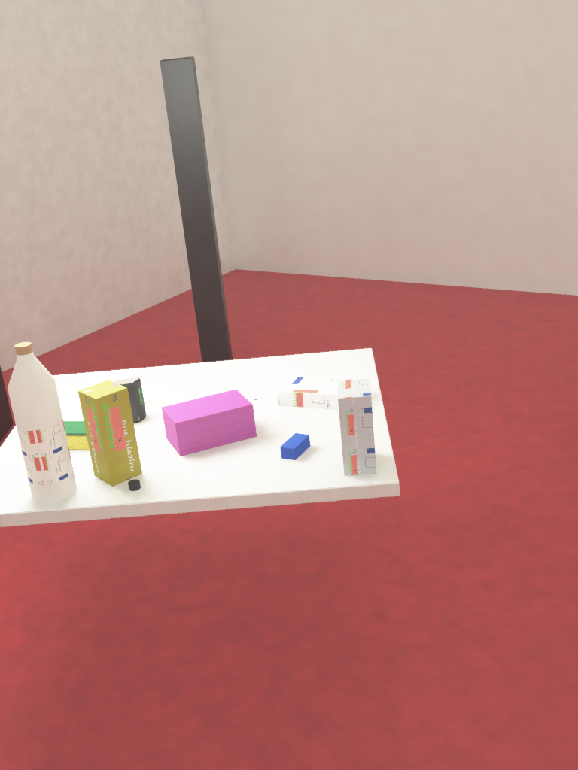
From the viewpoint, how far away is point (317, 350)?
431.2cm

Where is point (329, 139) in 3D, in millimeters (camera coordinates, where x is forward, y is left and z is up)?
(5167, -224, 1367)

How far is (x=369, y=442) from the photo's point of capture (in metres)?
1.76

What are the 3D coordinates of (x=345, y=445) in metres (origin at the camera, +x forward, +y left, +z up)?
(1.762, -0.108, -0.115)

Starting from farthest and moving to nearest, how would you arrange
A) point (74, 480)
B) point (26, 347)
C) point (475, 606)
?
point (475, 606) > point (74, 480) > point (26, 347)

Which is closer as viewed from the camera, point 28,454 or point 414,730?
point 28,454

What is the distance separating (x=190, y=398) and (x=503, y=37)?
3105 millimetres

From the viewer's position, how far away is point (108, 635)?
2413 mm

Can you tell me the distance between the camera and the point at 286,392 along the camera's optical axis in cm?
211.8

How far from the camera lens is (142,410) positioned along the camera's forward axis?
212.6 centimetres

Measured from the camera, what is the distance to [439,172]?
4873 mm

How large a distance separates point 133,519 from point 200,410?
1.12m

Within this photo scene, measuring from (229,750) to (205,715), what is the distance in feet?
0.43

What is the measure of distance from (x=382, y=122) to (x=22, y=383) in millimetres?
3658

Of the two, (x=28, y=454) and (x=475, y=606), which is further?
(x=475, y=606)

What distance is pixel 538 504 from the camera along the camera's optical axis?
281.6 cm

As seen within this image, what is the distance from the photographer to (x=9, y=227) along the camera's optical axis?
14.382 ft

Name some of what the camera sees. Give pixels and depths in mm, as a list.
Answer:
- box (208,422): 1938 mm
